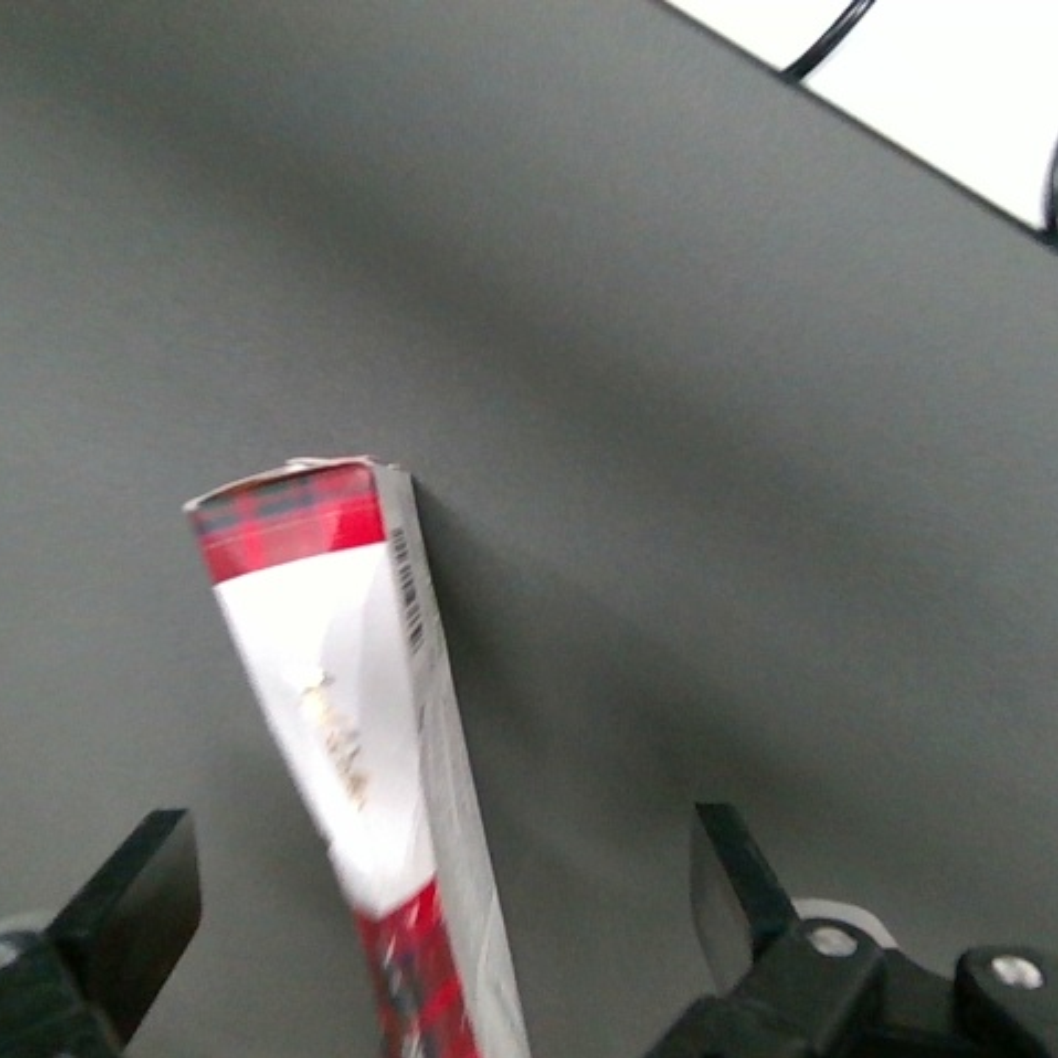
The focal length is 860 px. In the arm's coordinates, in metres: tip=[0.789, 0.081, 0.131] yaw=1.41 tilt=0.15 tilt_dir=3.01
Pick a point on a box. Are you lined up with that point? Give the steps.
Box: pixel (367, 732)
Where the gripper would land: (448, 767)
Offset right in the picture ≈ -0.015 m
Offset up in the picture ≈ 0.015 m
Picture right, in the arm's axes = (cos(yaw), sin(yaw)) = (cos(1.41), sin(1.41)) = (0.160, 0.987)
Picture up, in the arm's axes = (-sin(yaw), cos(yaw)) = (-0.987, 0.160)
Move = offset right × picture right + offset up × picture up = -0.015 × (0.160, 0.987) + 0.015 × (-0.987, 0.160) = (-0.017, -0.012) m
Target = tip + move = (0.789, 0.081) + (-0.017, -0.012) = (0.772, 0.069) m
Distance to move = √((-0.017)² + (-0.012)²) = 0.021 m
Lined up (within 0.02 m)? 0.021 ≥ 0.02, so no
